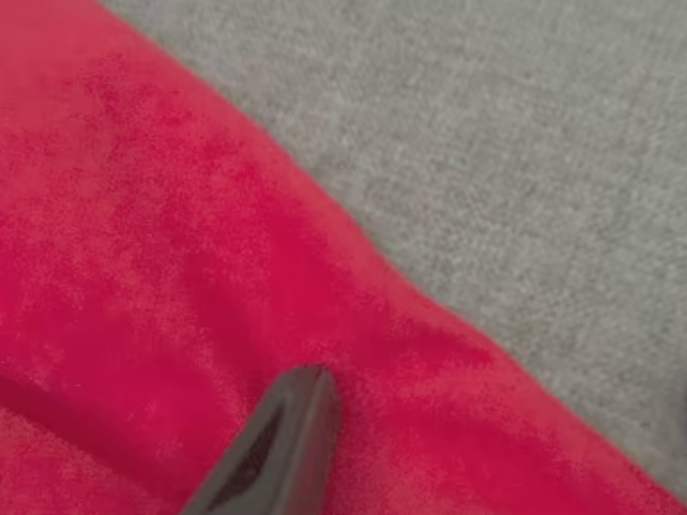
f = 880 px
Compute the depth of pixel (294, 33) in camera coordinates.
approximately 13.6 cm
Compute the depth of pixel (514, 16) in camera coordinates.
approximately 12.3 cm
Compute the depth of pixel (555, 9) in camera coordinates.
approximately 12.1 cm
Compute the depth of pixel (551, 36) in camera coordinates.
approximately 11.9 cm
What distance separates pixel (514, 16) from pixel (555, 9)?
approximately 0.6 cm
